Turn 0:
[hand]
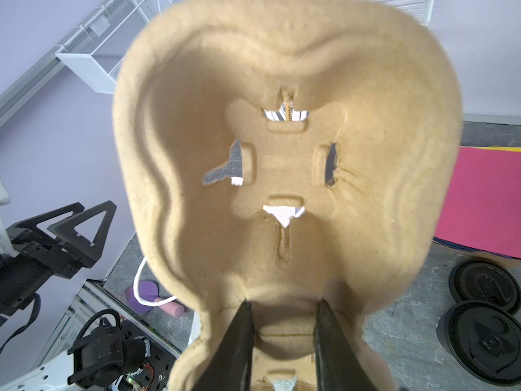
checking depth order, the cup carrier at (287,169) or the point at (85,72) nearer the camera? The cup carrier at (287,169).
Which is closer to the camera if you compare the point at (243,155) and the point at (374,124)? The point at (374,124).
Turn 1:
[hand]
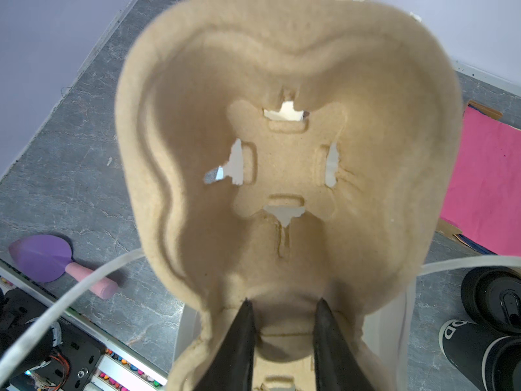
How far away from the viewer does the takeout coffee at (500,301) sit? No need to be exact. Approx. 29 cm.
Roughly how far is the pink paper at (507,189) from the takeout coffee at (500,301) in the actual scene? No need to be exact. Approx. 16 cm.
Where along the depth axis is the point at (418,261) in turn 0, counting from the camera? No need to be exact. Approx. 7 cm.
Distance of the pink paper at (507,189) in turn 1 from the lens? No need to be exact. Approx. 31 cm.
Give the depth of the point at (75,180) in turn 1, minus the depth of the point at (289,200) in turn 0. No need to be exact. 35 cm.
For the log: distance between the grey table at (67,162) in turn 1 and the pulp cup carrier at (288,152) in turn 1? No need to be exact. Approx. 54 cm.
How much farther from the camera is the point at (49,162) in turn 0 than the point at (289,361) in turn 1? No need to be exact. 52 cm.
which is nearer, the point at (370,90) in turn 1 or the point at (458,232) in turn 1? The point at (370,90) in turn 1.
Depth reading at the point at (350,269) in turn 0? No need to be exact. Approx. 9 cm.
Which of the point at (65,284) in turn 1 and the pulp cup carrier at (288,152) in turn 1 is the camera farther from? The point at (65,284) in turn 1.
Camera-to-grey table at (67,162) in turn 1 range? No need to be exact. Approx. 47 cm.
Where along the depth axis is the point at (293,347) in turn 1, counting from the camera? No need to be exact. Approx. 9 cm.
